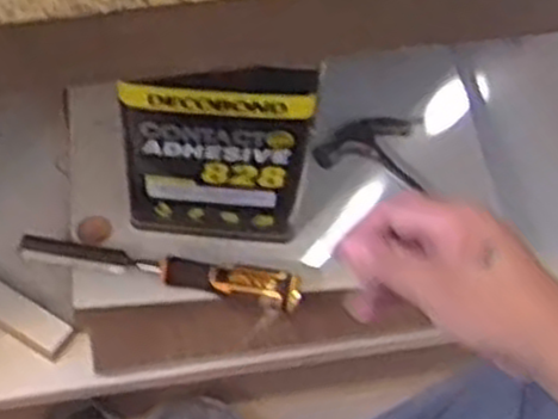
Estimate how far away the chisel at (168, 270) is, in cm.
90.4
